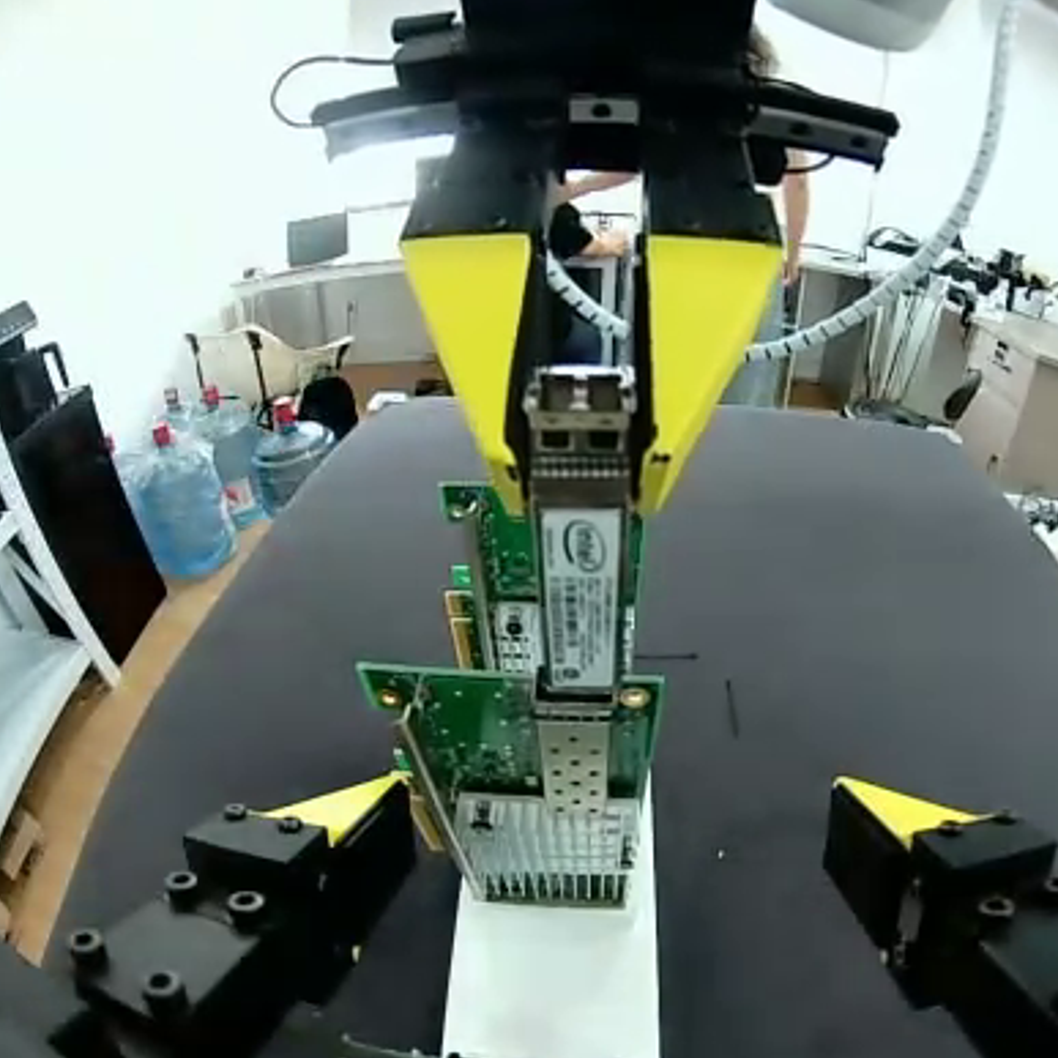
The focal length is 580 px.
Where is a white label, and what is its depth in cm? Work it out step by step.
Location: (580, 537)
Edges: (545, 598), (616, 598)
Apparent size = 616 - 545 = 71 px
Real size ~ 1.3 cm
Depth = focal length * real size / apparent size = 580 * 1.3 / 71 = 10.6 cm
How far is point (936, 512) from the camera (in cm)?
46.4
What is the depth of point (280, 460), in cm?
129.6
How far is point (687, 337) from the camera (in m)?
0.103
